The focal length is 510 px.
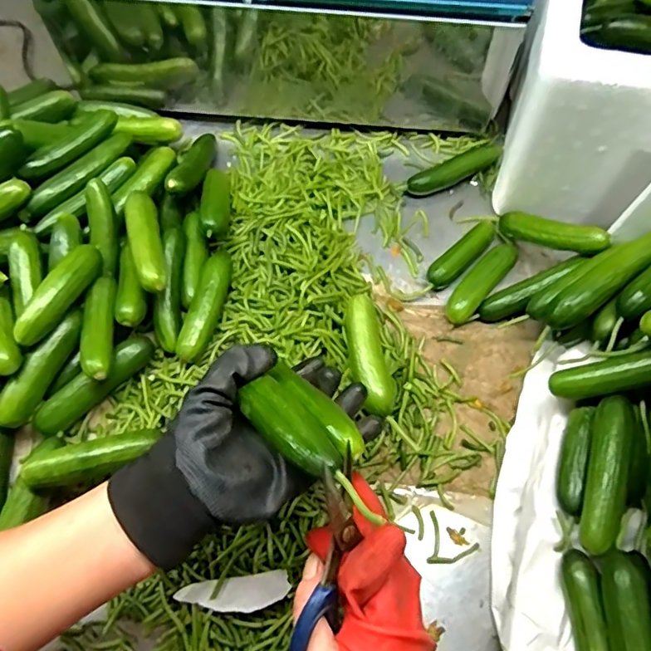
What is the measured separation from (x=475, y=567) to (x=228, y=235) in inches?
15.27

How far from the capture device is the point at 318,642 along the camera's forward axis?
0.288 metres

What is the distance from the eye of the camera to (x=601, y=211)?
52.2 centimetres

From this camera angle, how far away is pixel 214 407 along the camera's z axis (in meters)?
0.312

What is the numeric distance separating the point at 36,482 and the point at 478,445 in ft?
1.218

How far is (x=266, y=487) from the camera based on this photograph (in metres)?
0.312

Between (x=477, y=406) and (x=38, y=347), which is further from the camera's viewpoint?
(x=477, y=406)

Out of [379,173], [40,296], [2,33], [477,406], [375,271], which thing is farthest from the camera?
[2,33]

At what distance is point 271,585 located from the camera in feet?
1.252

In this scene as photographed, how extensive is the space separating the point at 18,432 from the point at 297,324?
26.8cm

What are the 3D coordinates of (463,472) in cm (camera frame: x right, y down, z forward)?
(12.5, 13.3, 45.9)

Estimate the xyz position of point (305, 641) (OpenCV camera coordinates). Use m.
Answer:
(-0.011, 0.177, 0.284)

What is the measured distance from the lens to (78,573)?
279 millimetres

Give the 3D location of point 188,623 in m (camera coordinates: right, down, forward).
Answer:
(-0.105, 0.229, 0.391)

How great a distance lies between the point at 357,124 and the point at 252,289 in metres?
0.269

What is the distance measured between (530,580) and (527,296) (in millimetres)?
252

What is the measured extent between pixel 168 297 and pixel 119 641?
0.284 meters

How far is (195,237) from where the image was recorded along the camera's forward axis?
511 millimetres

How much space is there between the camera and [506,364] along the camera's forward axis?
0.504m

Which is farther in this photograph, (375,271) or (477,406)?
(375,271)

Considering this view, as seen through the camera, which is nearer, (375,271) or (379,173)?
(375,271)

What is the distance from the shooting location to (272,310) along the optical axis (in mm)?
492

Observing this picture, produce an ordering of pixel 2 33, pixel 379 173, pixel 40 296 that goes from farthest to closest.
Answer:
1. pixel 2 33
2. pixel 379 173
3. pixel 40 296
